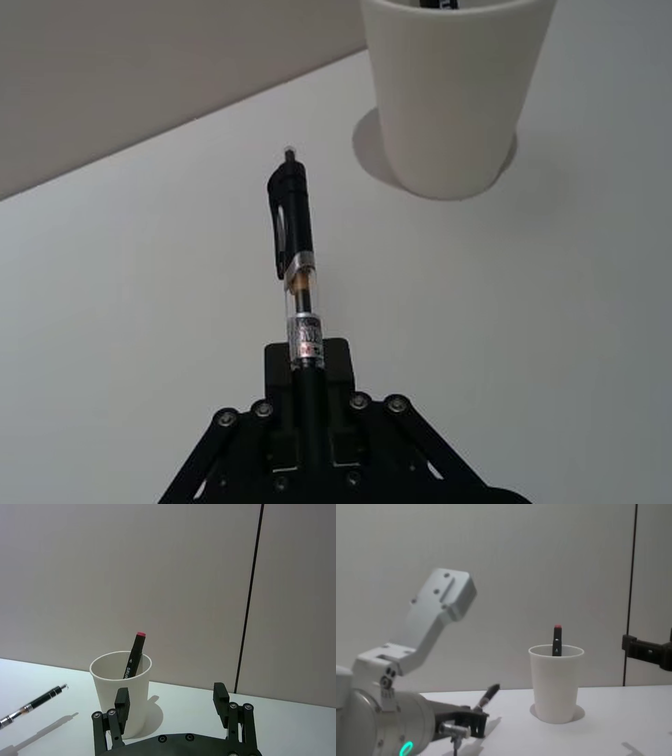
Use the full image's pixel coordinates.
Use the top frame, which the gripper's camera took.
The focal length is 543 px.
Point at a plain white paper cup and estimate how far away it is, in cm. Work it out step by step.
Position in the image: (454, 75)
Edge pixels: (365, 27), (530, 81)
Size in pixels = √((530 − 365)² + (81 − 27)²) = 174 px
True size ≈ 7.6 cm
Distance from the camera = focal length × true size / size in pixels = 543 × 7.6 / 174 = 23.7 cm
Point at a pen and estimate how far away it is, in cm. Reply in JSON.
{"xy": [291, 255], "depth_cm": 18.5}
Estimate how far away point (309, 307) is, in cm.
17.3
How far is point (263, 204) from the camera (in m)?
0.302
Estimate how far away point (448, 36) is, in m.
0.213
